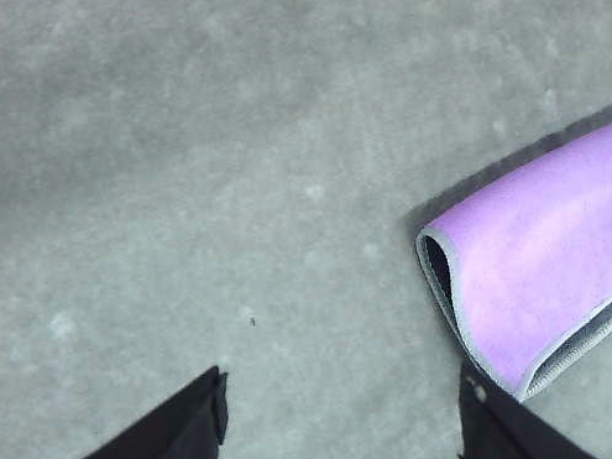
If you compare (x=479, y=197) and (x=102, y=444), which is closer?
(x=102, y=444)

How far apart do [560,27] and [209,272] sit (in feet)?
0.89

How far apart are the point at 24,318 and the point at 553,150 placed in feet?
1.01

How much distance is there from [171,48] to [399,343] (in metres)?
0.19

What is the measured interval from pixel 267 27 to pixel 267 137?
2.06 inches

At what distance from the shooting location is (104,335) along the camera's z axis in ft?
0.81

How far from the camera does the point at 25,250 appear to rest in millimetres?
234

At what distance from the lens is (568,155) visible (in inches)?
13.10

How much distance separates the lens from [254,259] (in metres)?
0.27

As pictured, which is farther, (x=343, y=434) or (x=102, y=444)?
(x=343, y=434)

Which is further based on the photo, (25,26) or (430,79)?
(430,79)

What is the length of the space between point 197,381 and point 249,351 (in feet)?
0.51

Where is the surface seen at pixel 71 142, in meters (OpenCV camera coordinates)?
(-0.097, -0.036, 0.241)

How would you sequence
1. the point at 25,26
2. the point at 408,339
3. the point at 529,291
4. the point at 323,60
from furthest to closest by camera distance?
the point at 529,291 > the point at 408,339 > the point at 323,60 > the point at 25,26

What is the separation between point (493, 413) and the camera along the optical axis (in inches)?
3.92

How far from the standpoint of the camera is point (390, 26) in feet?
0.99

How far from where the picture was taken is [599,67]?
370mm

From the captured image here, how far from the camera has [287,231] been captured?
279 millimetres

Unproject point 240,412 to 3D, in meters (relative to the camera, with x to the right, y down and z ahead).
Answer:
(-0.031, 0.088, 0.269)

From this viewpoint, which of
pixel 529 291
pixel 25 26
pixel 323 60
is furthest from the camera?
pixel 529 291

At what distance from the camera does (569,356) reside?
34.0 centimetres

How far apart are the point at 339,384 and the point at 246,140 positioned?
0.435 feet

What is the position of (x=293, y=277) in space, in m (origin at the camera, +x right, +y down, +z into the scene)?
(-0.006, 0.024, 0.280)
